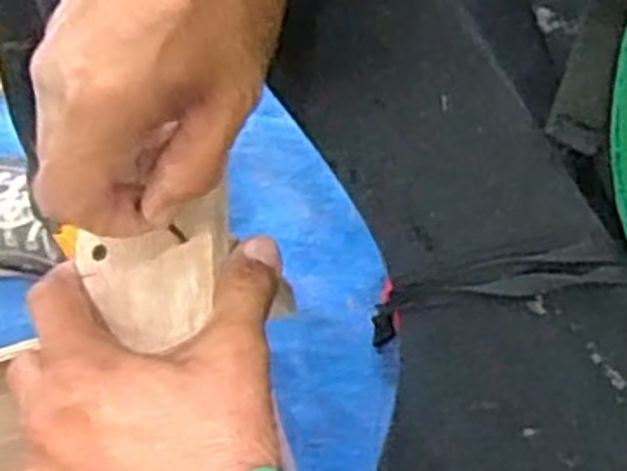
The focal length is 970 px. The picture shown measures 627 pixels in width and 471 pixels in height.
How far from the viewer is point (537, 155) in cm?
37.0

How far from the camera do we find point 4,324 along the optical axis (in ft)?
2.74

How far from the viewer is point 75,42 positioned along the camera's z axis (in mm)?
341

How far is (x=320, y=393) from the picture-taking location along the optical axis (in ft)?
2.69

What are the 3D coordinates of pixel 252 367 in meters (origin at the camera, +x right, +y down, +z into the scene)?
(-0.023, 0.050, 0.366)

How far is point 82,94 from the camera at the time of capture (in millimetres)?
334

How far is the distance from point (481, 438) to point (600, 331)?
0.197 feet

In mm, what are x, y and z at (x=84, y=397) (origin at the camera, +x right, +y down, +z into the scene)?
(-84, 60, 357)

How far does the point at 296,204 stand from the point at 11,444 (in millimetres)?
317

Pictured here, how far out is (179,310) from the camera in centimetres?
40.7

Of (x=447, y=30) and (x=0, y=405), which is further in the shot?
(x=0, y=405)

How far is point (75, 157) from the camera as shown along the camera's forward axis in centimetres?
34.4

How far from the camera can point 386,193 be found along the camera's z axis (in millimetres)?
392

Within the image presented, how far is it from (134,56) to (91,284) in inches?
4.97

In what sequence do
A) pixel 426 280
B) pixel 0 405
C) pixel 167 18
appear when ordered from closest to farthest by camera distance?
pixel 167 18 < pixel 426 280 < pixel 0 405

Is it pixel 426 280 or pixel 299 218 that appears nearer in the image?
pixel 426 280

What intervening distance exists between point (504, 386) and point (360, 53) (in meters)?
0.15

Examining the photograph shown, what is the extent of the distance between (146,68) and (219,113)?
1.49 inches

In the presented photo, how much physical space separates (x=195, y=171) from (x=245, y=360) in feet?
0.24

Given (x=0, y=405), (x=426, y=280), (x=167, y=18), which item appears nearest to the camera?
(x=167, y=18)

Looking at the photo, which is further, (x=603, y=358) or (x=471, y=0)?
(x=471, y=0)

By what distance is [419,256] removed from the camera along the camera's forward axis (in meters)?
0.38

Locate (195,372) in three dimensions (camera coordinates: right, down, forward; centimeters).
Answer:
(-4.4, 5.1, 35.9)
